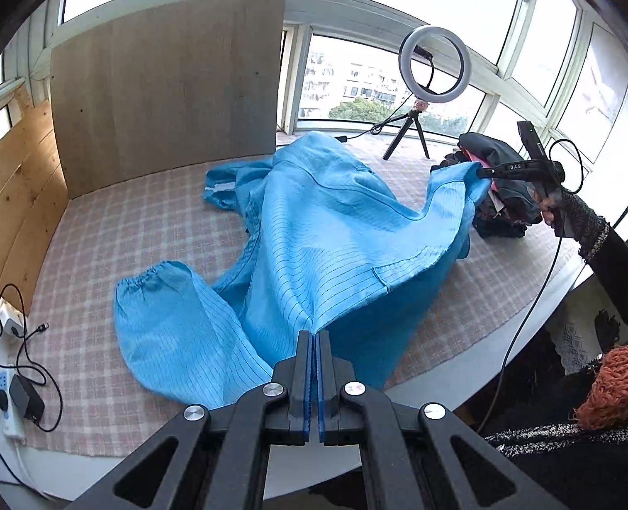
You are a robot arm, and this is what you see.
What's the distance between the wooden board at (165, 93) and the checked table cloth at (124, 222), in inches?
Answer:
10.6 in
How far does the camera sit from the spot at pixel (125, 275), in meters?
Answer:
0.299 m
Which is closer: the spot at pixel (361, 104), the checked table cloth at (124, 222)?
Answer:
the checked table cloth at (124, 222)
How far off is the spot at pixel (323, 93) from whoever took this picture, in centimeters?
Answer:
66.2 cm
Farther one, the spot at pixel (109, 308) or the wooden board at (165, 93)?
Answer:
the wooden board at (165, 93)
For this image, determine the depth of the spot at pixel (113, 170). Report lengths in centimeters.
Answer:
40.5 cm
